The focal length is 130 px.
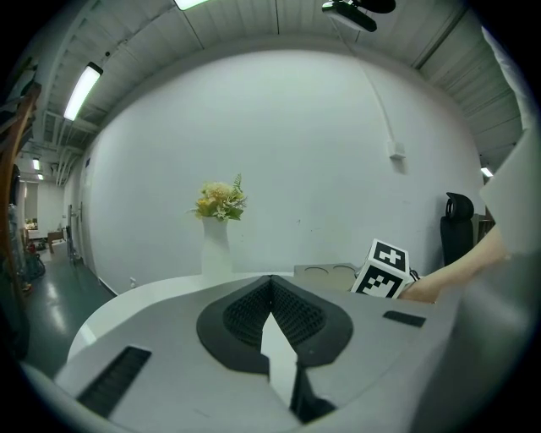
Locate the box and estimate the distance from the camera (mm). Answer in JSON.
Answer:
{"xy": [325, 271], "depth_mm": 405}

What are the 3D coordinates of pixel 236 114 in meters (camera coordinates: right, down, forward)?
(-0.175, -0.524, 0.552)

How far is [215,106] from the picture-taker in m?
0.566

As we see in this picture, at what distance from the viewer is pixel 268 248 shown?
1.787 ft

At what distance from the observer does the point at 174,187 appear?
59.9 cm

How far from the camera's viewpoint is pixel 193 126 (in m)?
0.584

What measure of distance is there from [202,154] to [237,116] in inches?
10.54

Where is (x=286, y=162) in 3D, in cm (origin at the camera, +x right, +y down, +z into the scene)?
(7.4, -22.7, 52.9)

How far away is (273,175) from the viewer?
1.762ft

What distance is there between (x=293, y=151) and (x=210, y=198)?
410 millimetres

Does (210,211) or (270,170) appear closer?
(210,211)

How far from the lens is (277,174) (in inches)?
21.06

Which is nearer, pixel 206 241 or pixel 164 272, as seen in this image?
pixel 206 241

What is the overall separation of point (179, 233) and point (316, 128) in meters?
0.874

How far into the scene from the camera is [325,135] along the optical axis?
50.6 centimetres

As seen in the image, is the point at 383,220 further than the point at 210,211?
Yes

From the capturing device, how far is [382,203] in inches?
18.88

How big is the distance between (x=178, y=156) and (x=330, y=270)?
0.925 meters
